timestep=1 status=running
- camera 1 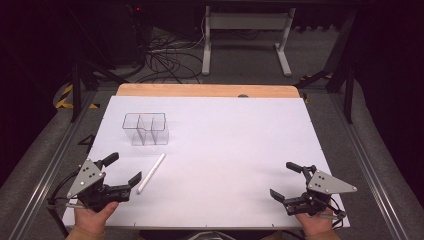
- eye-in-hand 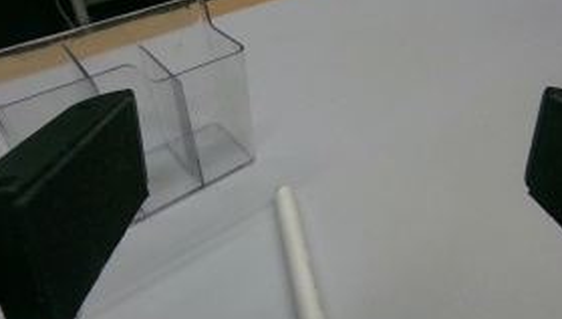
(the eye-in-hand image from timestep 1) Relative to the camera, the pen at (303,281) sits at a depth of 8.9 inches.
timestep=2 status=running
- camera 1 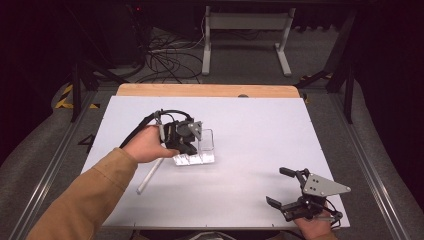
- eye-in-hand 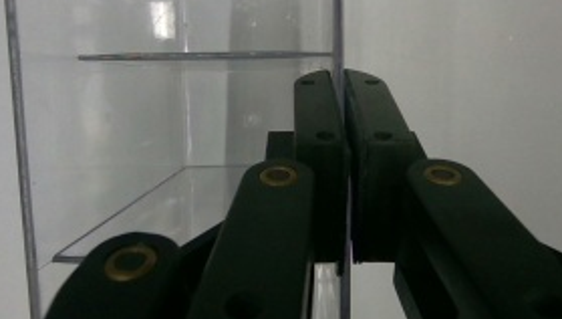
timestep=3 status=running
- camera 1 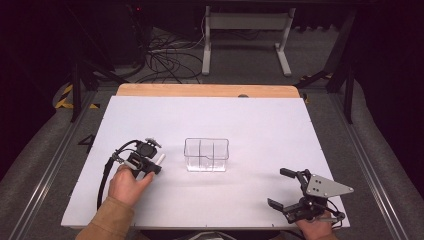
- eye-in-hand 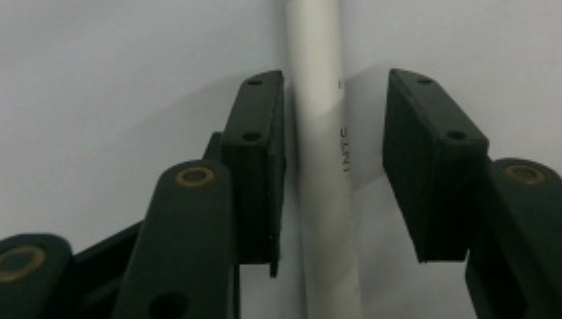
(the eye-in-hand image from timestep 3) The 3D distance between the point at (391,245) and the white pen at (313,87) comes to 1.8 inches.
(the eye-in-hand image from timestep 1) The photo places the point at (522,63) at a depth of 15.2 inches.
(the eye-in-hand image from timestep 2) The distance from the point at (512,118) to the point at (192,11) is 6.1 inches.
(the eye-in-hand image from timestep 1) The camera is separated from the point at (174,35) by 11.0 inches.
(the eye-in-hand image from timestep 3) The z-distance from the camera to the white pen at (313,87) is 4.0 inches.
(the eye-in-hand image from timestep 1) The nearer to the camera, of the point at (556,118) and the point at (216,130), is the point at (556,118).
